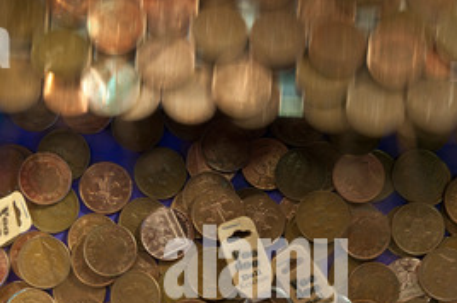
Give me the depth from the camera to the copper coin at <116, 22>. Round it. 47 cm
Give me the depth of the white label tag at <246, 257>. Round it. 51 cm
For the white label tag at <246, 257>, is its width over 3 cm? No
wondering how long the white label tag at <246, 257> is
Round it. 4 cm
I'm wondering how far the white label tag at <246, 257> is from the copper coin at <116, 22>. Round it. 12 cm
